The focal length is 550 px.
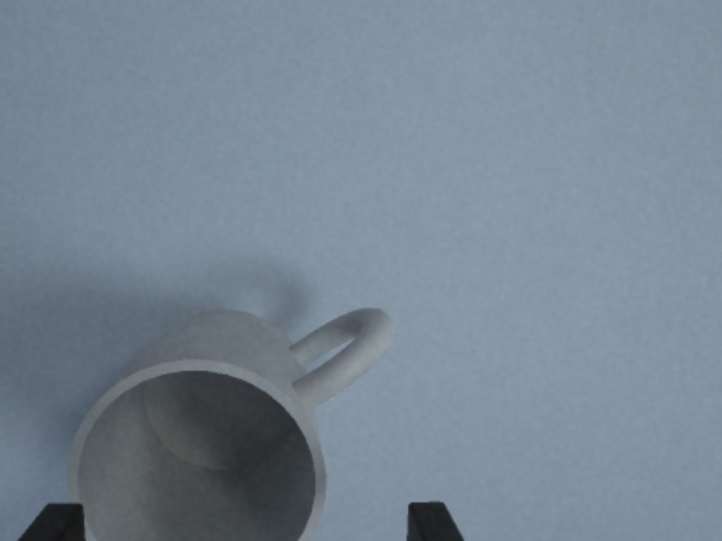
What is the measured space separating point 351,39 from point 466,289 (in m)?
0.11

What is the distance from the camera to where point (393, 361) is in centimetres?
23.6

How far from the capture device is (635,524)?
0.26 meters

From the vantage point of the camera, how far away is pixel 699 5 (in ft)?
0.79

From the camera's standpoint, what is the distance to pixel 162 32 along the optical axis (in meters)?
0.21

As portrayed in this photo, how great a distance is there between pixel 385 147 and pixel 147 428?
0.15m

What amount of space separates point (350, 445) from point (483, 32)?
17.6 cm

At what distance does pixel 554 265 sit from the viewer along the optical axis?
0.24m

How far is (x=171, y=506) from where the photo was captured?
0.19m

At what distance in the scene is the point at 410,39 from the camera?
0.22 metres

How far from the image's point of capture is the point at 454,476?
0.24 metres

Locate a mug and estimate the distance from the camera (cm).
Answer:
(215,452), 22.4 cm

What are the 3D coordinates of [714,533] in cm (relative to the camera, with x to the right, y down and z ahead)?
(15.8, 12.0, 26.6)

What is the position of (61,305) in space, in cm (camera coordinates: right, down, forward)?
(-12.3, 1.4, 21.3)
